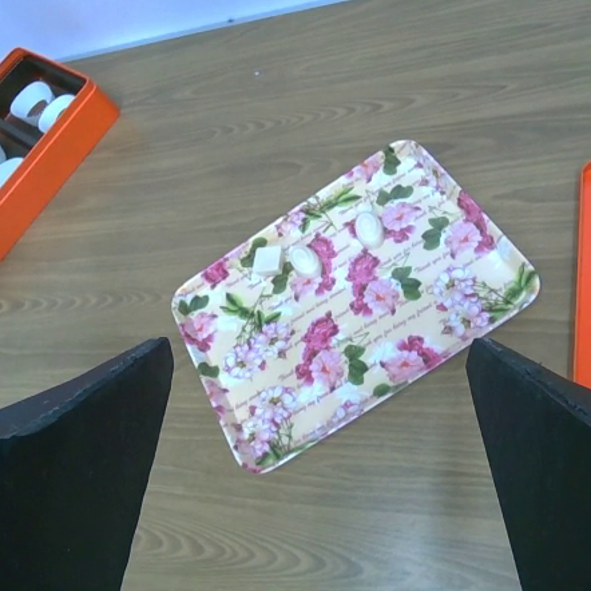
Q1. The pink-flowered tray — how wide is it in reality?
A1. 11.7 inches

